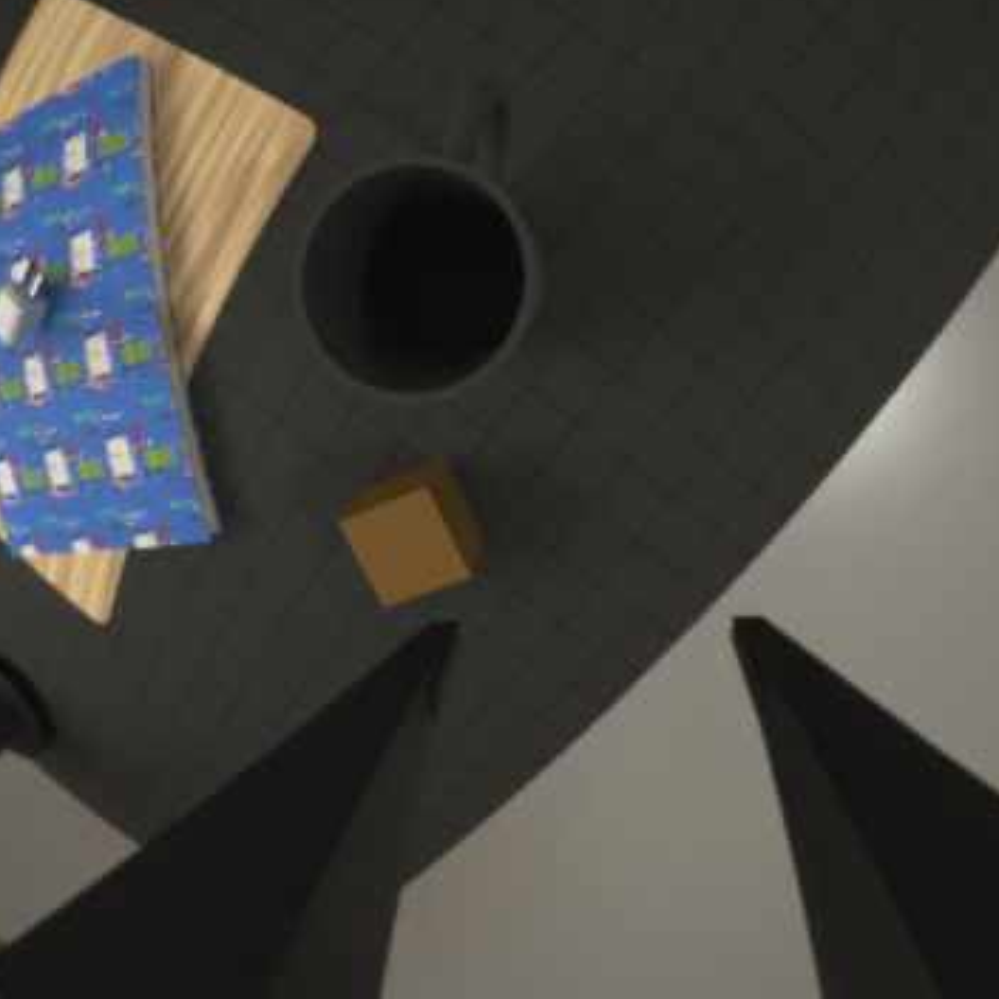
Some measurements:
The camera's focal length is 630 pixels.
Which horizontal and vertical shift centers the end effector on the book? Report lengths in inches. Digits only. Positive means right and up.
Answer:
-9.4, +1.9
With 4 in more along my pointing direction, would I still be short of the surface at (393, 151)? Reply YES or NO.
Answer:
YES
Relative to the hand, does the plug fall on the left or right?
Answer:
left
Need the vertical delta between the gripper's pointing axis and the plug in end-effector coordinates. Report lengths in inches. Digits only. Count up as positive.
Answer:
+2.7
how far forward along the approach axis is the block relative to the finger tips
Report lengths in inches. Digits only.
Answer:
4.8
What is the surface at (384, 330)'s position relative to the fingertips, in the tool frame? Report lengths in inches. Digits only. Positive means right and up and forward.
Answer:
-3.0, +1.7, +4.7
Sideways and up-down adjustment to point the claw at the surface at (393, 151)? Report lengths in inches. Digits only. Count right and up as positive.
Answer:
-3.4, +4.6
